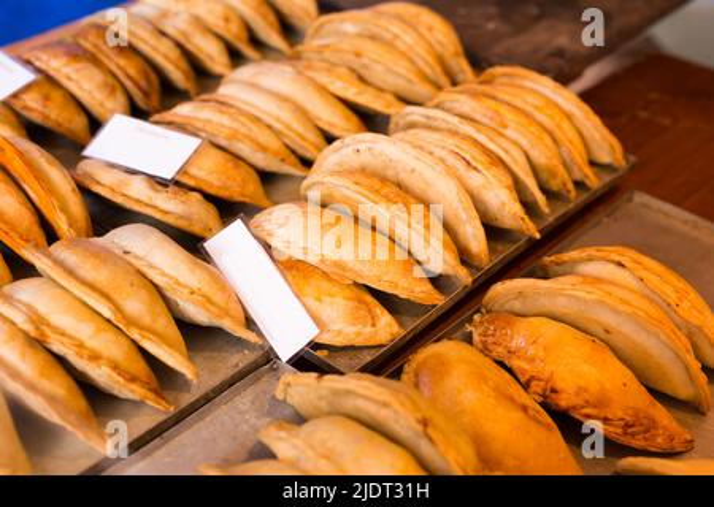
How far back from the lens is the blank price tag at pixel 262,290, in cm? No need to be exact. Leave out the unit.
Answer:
79
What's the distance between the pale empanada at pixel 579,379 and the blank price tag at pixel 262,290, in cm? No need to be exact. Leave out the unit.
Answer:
20
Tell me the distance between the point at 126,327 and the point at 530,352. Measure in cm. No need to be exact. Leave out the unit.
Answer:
24
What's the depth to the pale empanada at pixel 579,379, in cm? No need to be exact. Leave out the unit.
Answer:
73
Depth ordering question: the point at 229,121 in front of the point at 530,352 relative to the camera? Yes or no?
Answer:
No
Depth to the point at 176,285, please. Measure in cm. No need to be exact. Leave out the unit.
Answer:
76
